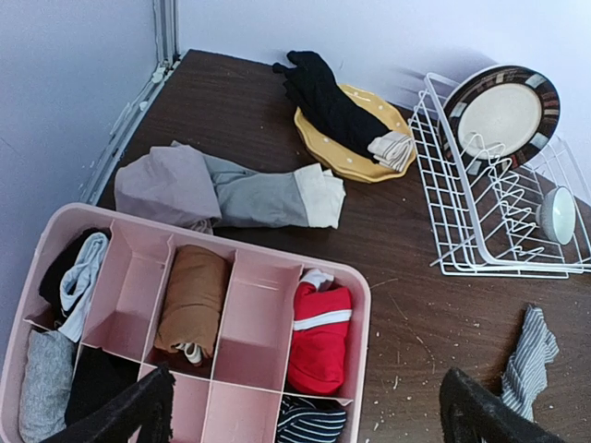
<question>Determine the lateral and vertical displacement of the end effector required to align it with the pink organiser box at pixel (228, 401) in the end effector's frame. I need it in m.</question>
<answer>Left by 0.079 m; down by 0.185 m</answer>
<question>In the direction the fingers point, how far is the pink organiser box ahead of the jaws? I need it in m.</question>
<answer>Approximately 0.113 m</answer>
